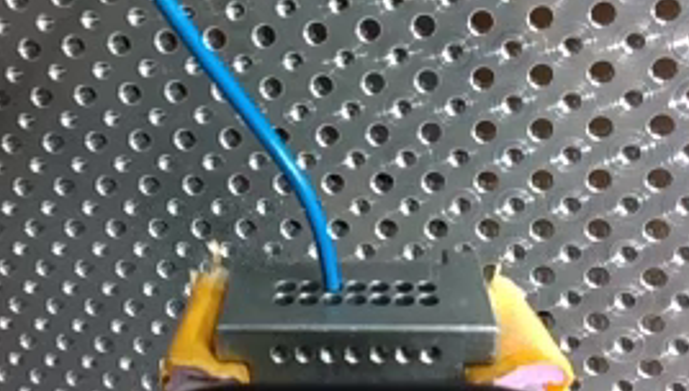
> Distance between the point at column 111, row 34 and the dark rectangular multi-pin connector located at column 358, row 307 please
~225 mm
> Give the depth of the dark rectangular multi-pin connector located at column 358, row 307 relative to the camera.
~114 mm
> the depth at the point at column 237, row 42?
~293 mm
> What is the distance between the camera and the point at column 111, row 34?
~303 mm
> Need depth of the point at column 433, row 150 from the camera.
~292 mm
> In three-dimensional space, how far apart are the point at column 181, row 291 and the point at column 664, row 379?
~205 mm
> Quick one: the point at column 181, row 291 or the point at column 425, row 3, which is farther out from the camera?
the point at column 181, row 291
